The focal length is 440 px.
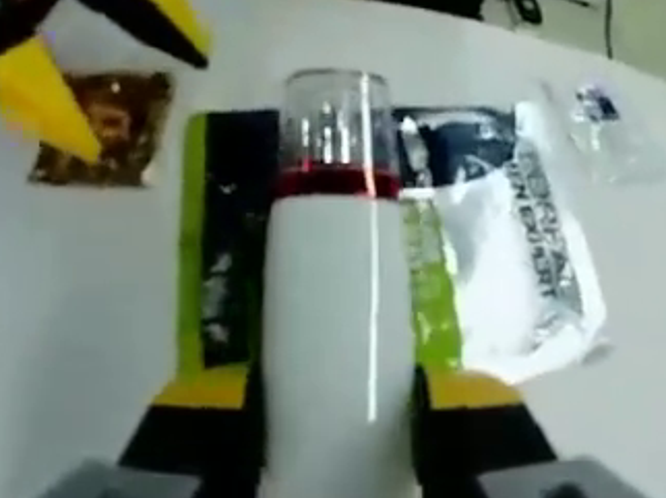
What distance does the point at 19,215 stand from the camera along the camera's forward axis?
0.15 meters

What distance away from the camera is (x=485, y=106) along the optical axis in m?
0.19

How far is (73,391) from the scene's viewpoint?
0.435 feet

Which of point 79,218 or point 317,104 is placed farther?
point 79,218

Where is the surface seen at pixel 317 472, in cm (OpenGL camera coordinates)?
(-0.4, -5.6, -9.7)

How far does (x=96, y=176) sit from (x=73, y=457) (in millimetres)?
115

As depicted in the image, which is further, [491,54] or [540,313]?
[491,54]

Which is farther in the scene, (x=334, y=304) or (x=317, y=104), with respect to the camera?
(x=317, y=104)

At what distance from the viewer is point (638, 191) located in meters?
0.18

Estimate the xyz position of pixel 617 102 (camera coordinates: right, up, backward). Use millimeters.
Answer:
(169, 80, -205)

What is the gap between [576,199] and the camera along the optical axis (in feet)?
0.58

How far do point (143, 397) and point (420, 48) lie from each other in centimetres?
20.6

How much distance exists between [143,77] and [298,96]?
0.10 metres

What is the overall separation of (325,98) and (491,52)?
0.13m

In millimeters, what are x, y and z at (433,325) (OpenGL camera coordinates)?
(36, -28, -152)

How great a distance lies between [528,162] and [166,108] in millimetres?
169

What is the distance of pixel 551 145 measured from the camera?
0.19 m

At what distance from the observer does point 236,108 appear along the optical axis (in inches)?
7.14

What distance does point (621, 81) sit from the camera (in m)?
0.21

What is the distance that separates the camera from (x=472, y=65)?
20.5 centimetres

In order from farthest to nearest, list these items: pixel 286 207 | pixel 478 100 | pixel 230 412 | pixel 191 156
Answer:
1. pixel 478 100
2. pixel 191 156
3. pixel 286 207
4. pixel 230 412

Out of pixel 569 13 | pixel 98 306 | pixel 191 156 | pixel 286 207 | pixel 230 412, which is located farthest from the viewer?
pixel 569 13

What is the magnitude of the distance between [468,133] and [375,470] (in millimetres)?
148
